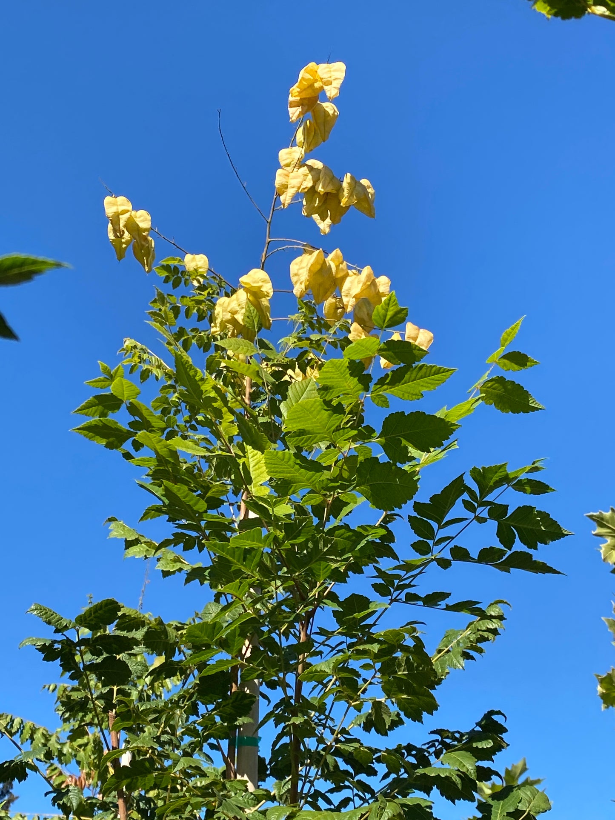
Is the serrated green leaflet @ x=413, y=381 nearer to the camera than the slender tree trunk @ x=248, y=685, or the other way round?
serrated green leaflet
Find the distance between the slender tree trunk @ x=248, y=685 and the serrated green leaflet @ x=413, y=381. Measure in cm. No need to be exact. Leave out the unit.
39
